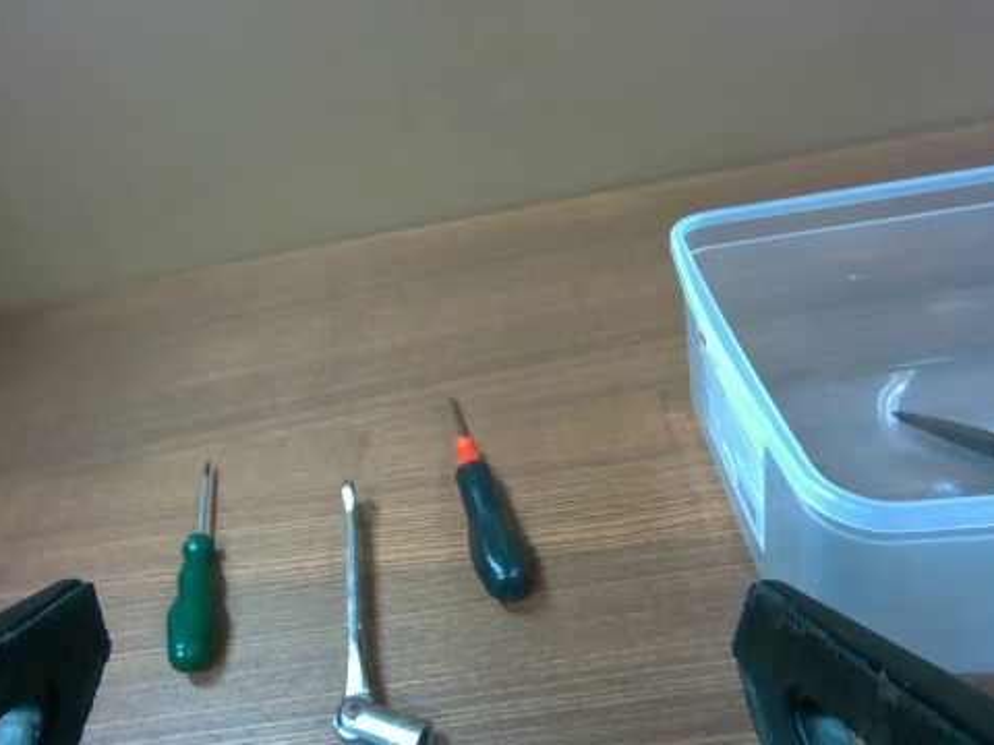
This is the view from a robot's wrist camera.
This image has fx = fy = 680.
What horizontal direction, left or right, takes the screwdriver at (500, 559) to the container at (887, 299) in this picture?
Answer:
Right
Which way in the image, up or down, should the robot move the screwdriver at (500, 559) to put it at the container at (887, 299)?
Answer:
Up
